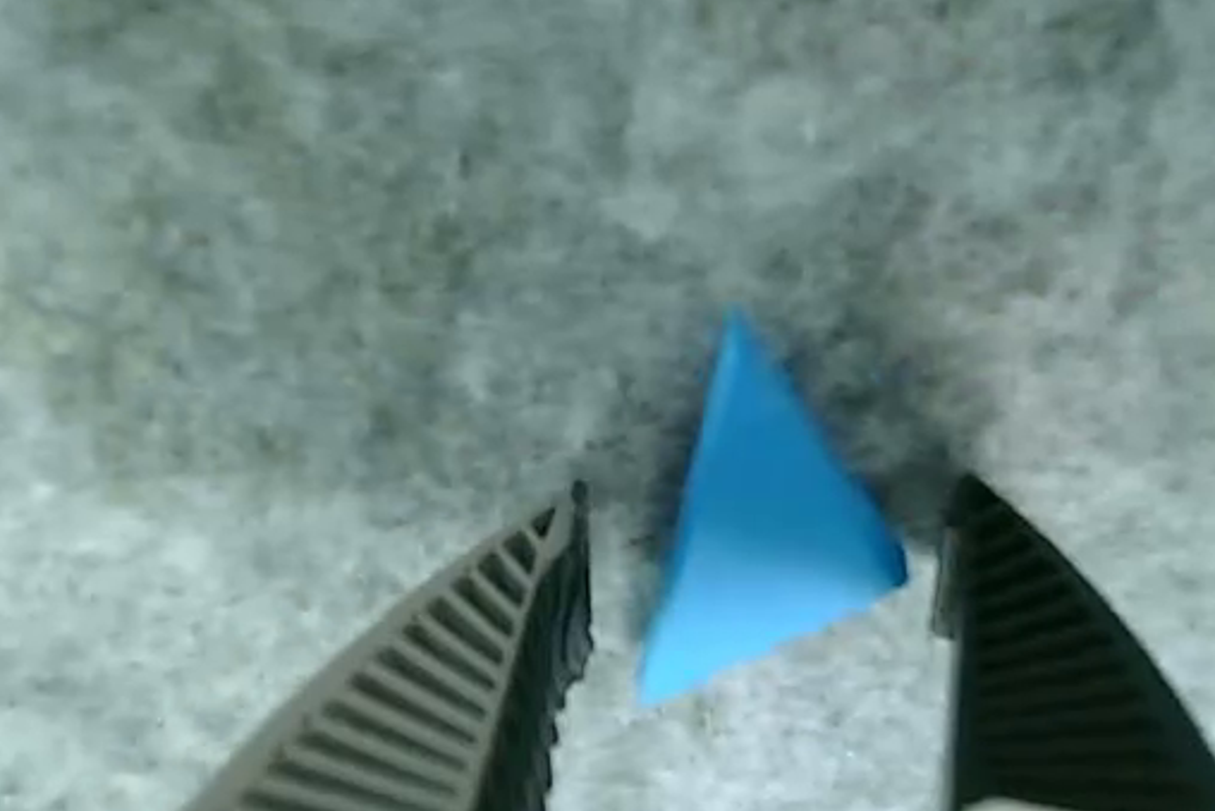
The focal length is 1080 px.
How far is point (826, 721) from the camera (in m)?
0.137
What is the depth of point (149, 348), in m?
0.116
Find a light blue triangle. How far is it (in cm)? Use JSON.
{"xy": [752, 467], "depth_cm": 11.0}
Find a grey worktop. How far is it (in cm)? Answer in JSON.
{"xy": [230, 96], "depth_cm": 10.4}
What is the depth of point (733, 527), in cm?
11.2
